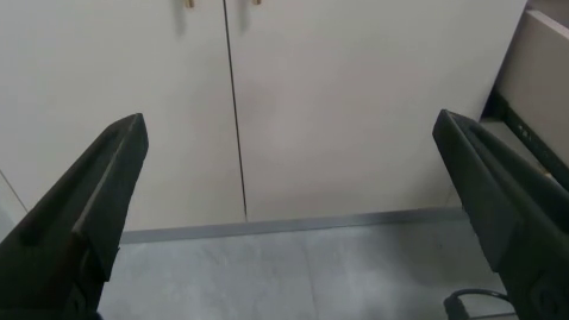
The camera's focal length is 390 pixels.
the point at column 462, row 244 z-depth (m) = 0.879
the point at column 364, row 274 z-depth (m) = 0.824
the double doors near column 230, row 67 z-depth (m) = 0.543
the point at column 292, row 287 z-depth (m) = 0.800
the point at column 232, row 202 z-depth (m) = 0.737
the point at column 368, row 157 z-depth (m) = 0.702
